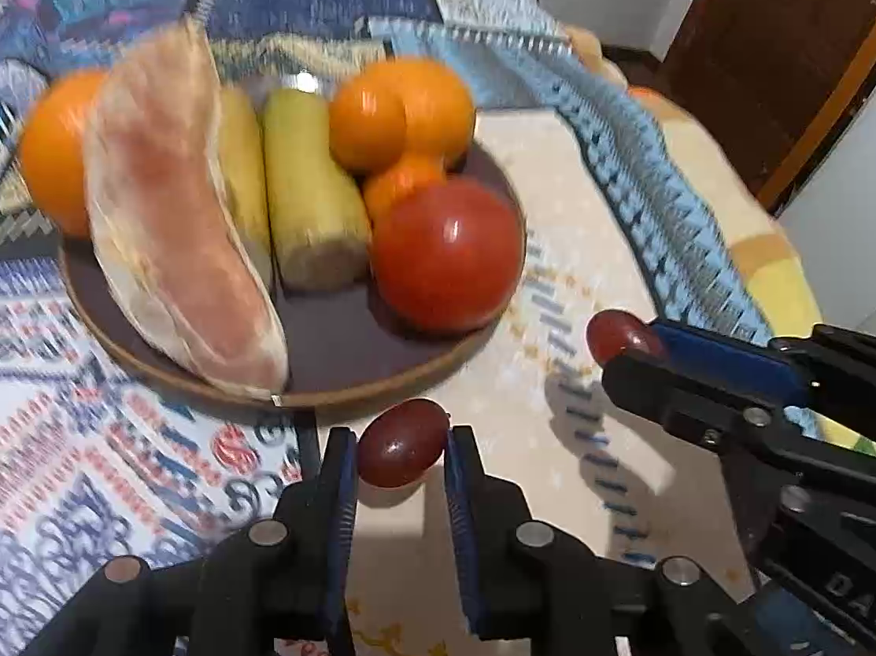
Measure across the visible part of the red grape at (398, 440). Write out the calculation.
True size ≈ 2.0 cm
Edges: (376, 418), (427, 470)
Apparent size = √((427 − 376)² + (470 − 418)²) = 73 px
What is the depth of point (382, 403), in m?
0.163
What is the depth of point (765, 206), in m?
1.003
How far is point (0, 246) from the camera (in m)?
0.160
